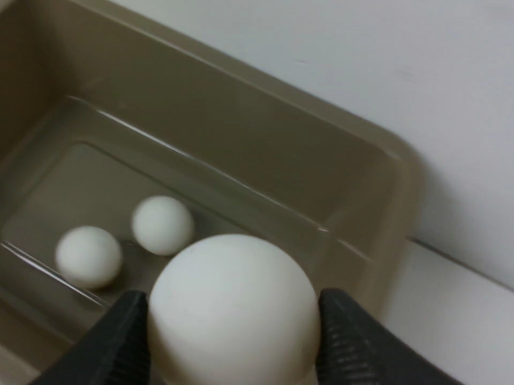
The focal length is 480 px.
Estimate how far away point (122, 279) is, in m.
0.34
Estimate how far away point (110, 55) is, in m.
0.35
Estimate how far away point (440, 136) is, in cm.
29.2
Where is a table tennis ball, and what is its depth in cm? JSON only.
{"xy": [235, 314], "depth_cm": 9.9}
